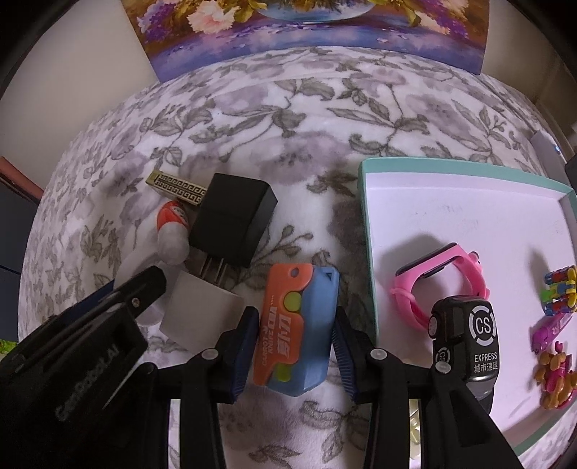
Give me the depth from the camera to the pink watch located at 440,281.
4.6 inches
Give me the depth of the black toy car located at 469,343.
2.6 inches
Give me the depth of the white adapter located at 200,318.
4.4 inches
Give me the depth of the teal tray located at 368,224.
4.2 inches
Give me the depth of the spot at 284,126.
6.9 inches
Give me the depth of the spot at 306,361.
3.8 inches
